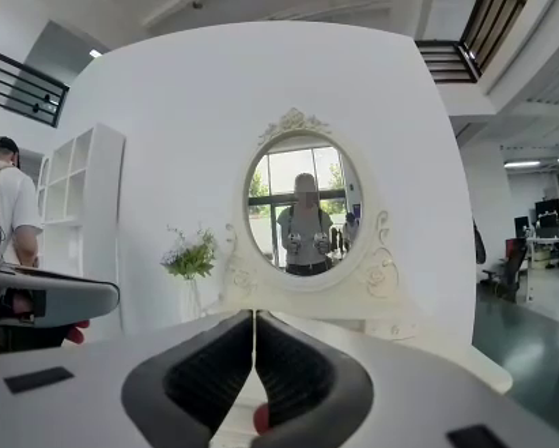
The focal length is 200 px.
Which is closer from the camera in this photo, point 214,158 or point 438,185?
point 438,185

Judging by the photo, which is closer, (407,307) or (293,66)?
(407,307)

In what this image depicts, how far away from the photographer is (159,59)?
0.982m

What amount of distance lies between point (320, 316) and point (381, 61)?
1.117 metres

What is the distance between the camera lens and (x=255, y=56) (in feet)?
2.773

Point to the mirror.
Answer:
[303, 204]

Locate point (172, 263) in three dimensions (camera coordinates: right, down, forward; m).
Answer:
(-0.366, 0.141, 0.646)

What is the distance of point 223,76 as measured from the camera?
2.861 ft

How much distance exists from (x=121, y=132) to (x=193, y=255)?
1.020 meters

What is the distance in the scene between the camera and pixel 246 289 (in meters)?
0.798

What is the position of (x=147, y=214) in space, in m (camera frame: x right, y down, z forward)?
(-0.663, -0.040, 0.911)

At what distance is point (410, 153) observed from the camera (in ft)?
2.330

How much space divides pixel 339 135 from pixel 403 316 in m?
0.688

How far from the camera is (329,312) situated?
71.6cm

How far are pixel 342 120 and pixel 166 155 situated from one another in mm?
847

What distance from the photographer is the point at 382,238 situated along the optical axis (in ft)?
2.354

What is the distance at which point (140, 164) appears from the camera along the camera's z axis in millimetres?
942
